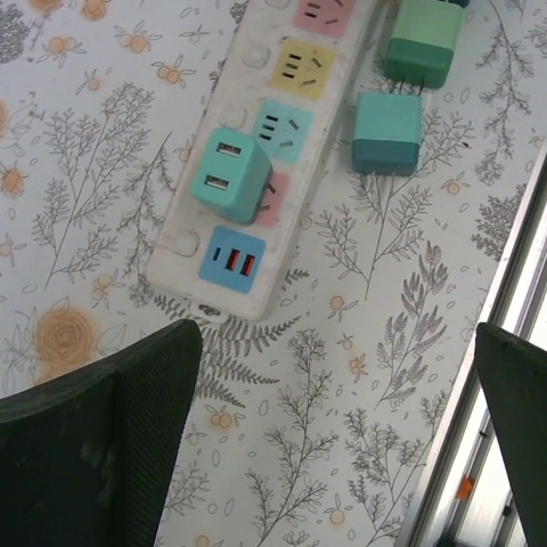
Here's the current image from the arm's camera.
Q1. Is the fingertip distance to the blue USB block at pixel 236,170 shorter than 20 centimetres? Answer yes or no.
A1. yes

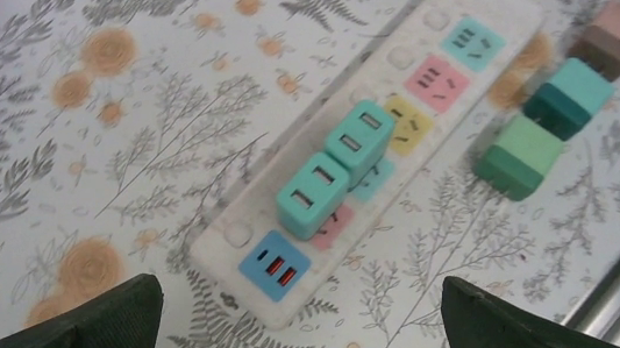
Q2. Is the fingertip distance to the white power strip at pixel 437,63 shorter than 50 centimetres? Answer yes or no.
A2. yes

